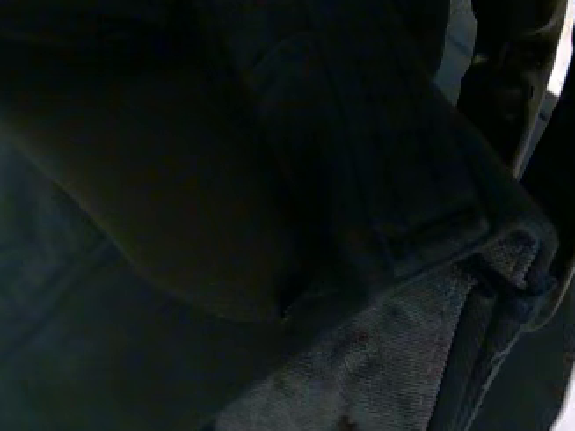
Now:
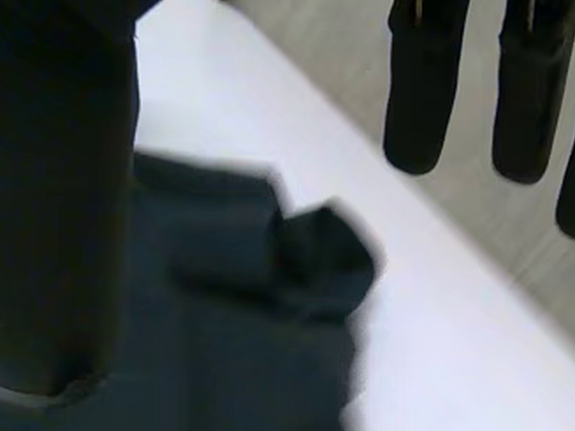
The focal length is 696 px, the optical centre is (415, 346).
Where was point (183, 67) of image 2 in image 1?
out of view
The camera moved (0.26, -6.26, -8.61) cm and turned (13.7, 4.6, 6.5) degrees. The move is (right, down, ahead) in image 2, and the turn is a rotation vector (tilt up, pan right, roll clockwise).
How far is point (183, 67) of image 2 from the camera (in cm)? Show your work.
Same point in image 1: out of view, so can't triangulate
Depth by eye ≈ 72.2 cm
